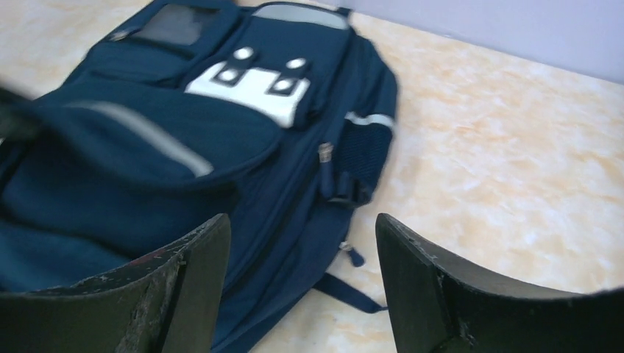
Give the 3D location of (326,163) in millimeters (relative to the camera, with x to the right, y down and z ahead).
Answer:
(12, -13, 267)

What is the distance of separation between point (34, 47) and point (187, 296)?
23.66 inches

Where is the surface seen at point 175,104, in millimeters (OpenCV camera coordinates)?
(-122, -66, 282)

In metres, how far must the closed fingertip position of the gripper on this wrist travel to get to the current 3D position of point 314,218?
0.114

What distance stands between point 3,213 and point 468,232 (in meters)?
0.429

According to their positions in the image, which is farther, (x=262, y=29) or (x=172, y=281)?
(x=262, y=29)

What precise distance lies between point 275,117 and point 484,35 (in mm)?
398

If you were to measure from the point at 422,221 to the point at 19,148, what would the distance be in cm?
38.8

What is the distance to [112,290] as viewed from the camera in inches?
2.51

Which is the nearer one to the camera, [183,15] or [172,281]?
[172,281]

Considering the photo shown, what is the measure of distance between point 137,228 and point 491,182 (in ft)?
1.235

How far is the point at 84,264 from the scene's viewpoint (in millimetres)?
223

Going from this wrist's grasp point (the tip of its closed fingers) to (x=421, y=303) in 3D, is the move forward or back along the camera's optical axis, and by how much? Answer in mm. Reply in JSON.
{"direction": "back", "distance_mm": 58}

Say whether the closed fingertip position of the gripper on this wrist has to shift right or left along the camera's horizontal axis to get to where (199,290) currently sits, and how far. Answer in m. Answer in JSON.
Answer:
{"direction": "left", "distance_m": 0.033}

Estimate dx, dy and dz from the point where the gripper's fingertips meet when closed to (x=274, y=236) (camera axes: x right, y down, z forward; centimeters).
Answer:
(-2.4, 2.2, 8.6)

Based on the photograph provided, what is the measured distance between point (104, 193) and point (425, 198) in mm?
319

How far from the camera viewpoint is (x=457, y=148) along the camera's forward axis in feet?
1.323

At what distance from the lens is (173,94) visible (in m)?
0.291

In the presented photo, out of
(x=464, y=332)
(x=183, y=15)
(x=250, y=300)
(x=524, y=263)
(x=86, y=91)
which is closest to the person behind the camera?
(x=464, y=332)

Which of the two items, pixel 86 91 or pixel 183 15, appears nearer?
pixel 86 91

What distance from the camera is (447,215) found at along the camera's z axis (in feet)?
1.176

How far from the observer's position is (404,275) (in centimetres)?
10.7

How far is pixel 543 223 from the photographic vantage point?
356 millimetres

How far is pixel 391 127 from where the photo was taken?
0.328 meters

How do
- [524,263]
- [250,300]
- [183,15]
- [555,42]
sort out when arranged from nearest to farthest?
[250,300] → [524,263] → [183,15] → [555,42]

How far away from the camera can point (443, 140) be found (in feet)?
1.338

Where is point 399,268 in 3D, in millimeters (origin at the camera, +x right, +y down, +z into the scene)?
(31, 32, 112)
